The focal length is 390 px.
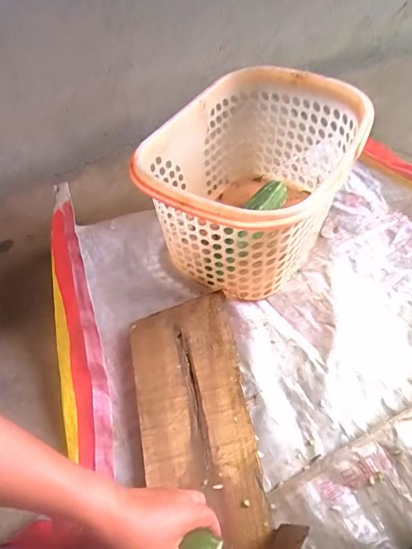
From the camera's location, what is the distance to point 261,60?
104.8 centimetres

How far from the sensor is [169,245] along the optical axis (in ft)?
2.324

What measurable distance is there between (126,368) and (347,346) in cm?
35.0

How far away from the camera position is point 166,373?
594 millimetres

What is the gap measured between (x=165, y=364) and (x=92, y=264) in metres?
0.257

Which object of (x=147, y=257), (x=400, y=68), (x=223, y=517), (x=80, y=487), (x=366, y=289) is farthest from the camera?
(x=400, y=68)

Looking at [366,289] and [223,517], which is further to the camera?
[366,289]

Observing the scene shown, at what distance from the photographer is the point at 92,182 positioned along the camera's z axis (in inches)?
35.69

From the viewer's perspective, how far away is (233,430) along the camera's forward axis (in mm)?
538

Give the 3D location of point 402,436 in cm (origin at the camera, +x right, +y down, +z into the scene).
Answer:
(25.7, 21.1, 51.4)

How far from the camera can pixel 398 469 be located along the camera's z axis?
0.503 meters

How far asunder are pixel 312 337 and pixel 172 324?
228mm

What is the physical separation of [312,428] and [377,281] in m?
0.290

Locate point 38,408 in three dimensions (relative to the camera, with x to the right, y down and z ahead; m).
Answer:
(-0.250, 0.200, 0.588)

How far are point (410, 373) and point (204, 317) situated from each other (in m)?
0.323

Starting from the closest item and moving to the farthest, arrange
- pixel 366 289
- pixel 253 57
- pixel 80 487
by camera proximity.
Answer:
pixel 80 487
pixel 366 289
pixel 253 57

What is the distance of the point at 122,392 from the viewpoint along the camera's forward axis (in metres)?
0.607

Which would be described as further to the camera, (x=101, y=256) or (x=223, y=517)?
(x=101, y=256)

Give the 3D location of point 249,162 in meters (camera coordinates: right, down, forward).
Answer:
(0.100, -0.261, 0.917)

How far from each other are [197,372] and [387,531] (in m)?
0.305

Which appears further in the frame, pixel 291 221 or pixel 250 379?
pixel 250 379

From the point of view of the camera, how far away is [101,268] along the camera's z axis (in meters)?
0.740

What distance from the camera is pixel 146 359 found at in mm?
607
